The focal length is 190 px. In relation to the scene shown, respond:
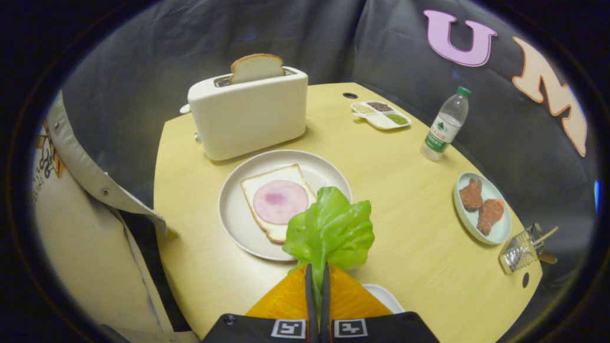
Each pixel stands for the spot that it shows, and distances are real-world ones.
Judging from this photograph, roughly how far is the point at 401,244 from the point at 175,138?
562 millimetres

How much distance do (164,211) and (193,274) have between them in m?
0.143

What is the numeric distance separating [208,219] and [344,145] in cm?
31.2

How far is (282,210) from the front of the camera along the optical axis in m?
0.257

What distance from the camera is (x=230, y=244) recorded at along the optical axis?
0.242 meters

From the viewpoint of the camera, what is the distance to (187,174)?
33.2cm

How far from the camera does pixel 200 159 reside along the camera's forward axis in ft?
1.184

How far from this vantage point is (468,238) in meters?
0.247

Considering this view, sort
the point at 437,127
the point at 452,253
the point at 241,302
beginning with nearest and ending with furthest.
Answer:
the point at 241,302 < the point at 452,253 < the point at 437,127

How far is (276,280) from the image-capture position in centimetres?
20.8

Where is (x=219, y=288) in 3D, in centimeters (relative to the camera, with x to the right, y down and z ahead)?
(-12.0, 17.2, 19.3)

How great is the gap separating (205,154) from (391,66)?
72.8 cm

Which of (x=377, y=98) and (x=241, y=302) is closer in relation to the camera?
(x=241, y=302)

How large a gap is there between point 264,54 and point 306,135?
23.0 centimetres

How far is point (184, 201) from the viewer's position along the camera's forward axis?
0.288m

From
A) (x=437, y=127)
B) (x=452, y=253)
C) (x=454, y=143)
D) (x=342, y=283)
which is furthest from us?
(x=454, y=143)

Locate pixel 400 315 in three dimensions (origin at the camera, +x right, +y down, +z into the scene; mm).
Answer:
(40, 70, 52)

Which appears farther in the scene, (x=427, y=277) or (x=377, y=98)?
(x=377, y=98)

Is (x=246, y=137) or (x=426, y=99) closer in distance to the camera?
(x=246, y=137)

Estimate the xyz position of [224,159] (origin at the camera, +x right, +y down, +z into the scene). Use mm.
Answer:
(-154, -30, 349)

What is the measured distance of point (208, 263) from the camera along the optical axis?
218 mm

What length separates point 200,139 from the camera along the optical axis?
33.1cm

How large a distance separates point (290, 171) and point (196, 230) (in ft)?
0.610
